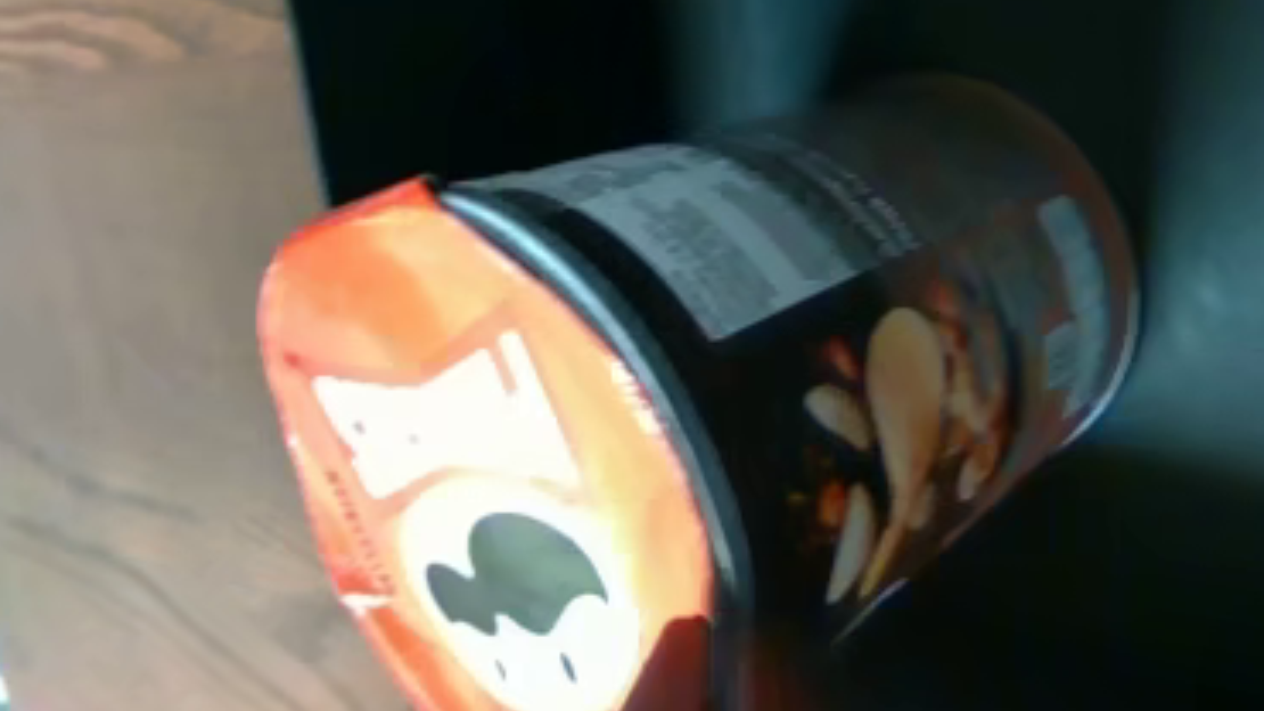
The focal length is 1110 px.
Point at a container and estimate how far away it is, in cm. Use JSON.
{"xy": [678, 374], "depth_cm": 9.7}
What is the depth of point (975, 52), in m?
0.175
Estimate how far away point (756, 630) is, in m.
0.087
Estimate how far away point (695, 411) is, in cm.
9.6
